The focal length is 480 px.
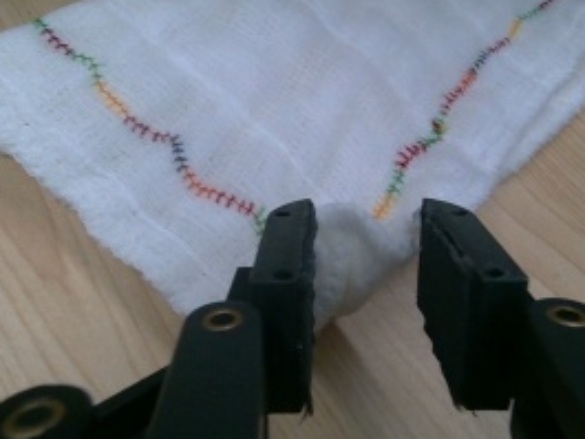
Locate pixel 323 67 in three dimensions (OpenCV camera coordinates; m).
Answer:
(0.010, -0.050, 0.156)

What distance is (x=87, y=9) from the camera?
14.5 centimetres

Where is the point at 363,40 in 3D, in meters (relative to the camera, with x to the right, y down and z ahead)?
(0.025, -0.063, 0.165)

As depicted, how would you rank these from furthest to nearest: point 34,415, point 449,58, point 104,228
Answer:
point 449,58 > point 104,228 > point 34,415

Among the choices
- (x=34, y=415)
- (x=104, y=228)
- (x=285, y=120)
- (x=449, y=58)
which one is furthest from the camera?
(x=449, y=58)

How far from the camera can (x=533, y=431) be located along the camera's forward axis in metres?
0.066

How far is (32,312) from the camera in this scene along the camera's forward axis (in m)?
0.124

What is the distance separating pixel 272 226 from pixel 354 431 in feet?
0.204

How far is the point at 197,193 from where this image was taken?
0.399 ft

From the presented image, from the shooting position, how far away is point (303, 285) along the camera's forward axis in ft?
0.250

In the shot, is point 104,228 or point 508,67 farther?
point 508,67

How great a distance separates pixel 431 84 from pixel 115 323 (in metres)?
0.125

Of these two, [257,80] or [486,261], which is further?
[257,80]

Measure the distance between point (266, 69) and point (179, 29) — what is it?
2.9 centimetres

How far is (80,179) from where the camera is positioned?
11.5 centimetres

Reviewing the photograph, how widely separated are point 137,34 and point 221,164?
52 millimetres

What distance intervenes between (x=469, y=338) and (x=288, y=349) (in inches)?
1.11

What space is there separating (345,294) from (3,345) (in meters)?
0.083

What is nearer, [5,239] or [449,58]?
[5,239]

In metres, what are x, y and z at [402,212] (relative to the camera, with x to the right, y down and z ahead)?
(0.031, -0.002, 0.133)

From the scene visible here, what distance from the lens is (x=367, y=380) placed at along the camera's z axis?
126mm

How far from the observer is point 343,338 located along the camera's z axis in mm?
130

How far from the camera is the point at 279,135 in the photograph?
0.452ft
